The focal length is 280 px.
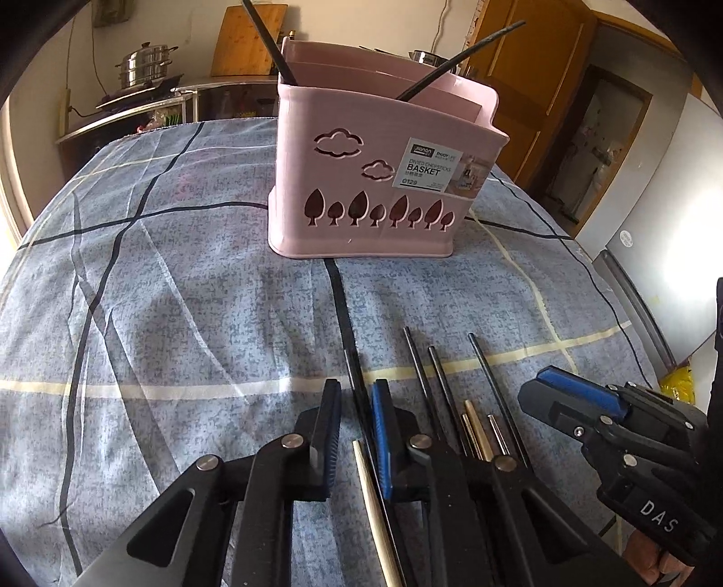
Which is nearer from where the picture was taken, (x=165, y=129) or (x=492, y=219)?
(x=492, y=219)

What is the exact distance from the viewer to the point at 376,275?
0.179m

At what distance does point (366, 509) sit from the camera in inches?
3.81

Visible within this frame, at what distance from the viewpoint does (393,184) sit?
6.08 inches

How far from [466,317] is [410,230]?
0.072 metres

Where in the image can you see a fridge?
(654, 203)

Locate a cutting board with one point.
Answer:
[248, 40]

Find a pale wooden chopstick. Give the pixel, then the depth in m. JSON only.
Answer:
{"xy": [374, 510], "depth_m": 0.096}

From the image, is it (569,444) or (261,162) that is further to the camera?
(261,162)

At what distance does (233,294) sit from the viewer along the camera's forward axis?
14.6 centimetres

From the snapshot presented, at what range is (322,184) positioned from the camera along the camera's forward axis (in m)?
0.146

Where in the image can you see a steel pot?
(144, 65)

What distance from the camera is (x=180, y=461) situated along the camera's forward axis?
0.292ft

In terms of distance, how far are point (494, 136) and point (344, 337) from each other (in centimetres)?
15.5

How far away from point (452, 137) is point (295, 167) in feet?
0.301

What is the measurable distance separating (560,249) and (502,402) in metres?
0.270

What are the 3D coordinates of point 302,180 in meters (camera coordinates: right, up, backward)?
(-0.031, 0.076, -0.141)

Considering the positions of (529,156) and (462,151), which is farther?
(529,156)

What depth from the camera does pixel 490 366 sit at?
6.12 inches

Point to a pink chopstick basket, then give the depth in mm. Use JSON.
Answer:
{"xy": [361, 180], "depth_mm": 148}

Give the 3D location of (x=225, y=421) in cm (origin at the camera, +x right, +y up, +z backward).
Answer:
(-5.8, -4.6, -10.6)

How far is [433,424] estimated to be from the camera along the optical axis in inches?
4.97
